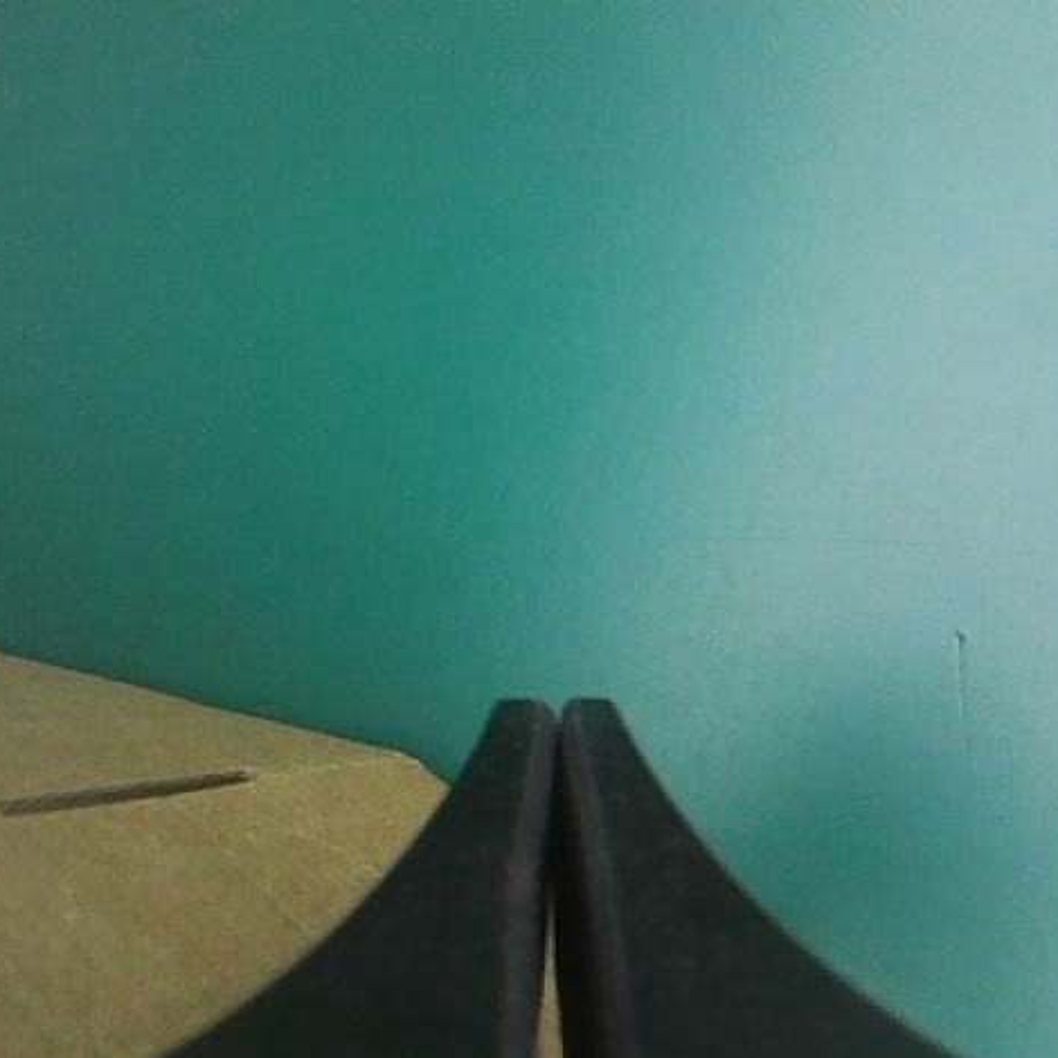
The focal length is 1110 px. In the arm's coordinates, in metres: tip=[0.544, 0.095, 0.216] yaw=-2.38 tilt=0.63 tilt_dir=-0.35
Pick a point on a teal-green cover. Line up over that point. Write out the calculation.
Teal-green cover: at (761, 372)
Going straight down, the gripper lands at: (733, 746)
Error right in the picture ≈ 0.009 m
Error up in the picture ≈ 0.087 m
Picture right, in the arm's axes = (cos(yaw), sin(yaw)) = (cos(-2.38), sin(-2.38)) = (-0.724, -0.690)
Picture up, in the arm's axes = (-sin(yaw), cos(yaw)) = (0.690, -0.724)
Move = error right × picture right + error up × picture up = 0.009 × (-0.724, -0.690) + 0.087 × (0.690, -0.724) = (0.054, -0.069) m
Goal = tip + move = (0.544, 0.095) + (0.054, -0.069) = (0.598, 0.026) m
Length of the move = √(0.054² + (-0.069)²) = 0.088 m
Already lined up (within 0.02 m)? 0.088 ≥ 0.02, so no
